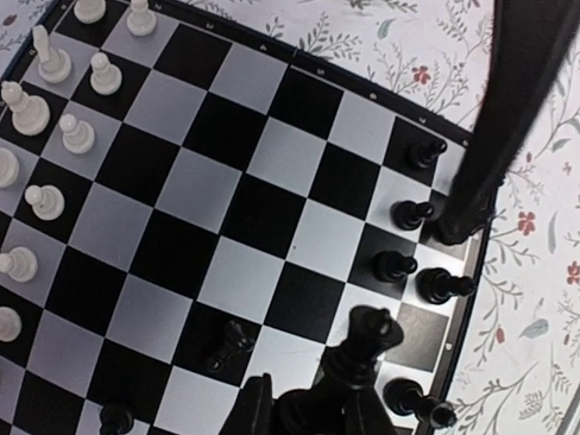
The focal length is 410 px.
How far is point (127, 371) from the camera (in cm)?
15.5
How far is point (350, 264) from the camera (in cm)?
19.3
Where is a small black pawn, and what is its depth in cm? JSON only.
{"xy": [393, 265], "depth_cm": 18.9}
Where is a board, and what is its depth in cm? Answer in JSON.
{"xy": [237, 184], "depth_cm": 18.7}
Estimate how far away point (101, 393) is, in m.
0.149
